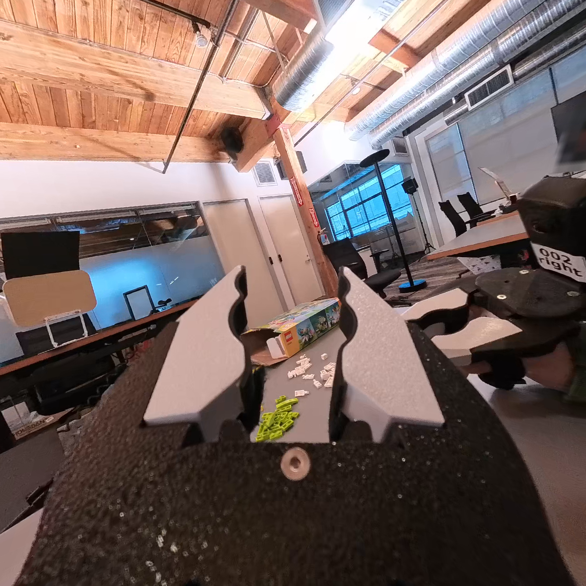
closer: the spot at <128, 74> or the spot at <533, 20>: The spot at <128, 74>.
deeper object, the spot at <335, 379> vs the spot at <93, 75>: The spot at <93, 75>.
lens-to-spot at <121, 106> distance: 3.05 m.
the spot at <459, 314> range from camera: 0.22 m.
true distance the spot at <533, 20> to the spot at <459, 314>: 5.37 m.
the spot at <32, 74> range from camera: 2.03 m.
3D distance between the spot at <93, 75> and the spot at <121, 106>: 0.86 m.
